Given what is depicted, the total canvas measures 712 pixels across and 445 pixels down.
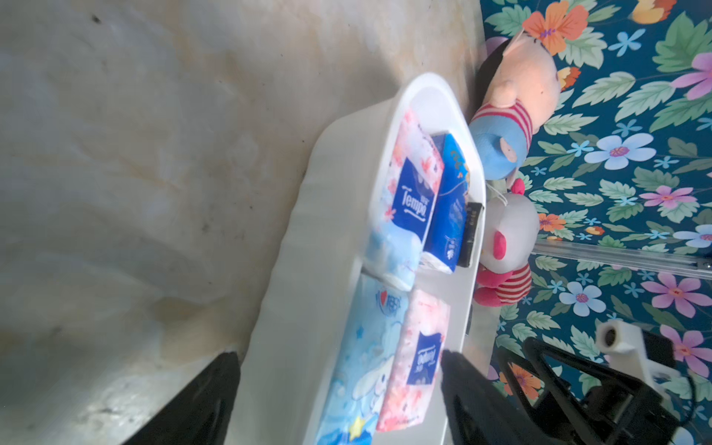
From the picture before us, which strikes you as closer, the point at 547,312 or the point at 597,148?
the point at 597,148

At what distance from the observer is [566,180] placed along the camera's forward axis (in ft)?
1.841

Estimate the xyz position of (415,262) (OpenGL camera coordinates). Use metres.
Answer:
(0.034, -0.018, -0.122)

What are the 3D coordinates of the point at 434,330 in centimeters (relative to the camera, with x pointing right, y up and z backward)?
(5.3, -6.1, -15.1)

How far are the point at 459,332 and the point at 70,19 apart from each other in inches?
10.06

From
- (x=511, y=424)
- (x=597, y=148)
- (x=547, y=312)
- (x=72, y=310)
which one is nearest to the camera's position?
(x=511, y=424)

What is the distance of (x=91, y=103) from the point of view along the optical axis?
81 mm

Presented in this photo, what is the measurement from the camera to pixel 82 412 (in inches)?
3.41

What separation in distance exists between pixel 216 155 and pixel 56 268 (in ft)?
0.207

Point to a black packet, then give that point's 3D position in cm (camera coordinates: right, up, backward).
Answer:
[471,235], at (9.0, -0.8, -17.8)

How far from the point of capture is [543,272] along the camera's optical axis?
2.477 feet

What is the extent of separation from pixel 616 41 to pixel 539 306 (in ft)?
2.063

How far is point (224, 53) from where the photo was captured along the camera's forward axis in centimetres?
10.9

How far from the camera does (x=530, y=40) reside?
0.982ft

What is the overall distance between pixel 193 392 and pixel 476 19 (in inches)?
18.17

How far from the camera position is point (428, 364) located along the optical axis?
0.490 feet

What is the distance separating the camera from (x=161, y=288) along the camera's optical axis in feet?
0.330

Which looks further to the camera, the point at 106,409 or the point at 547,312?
the point at 547,312
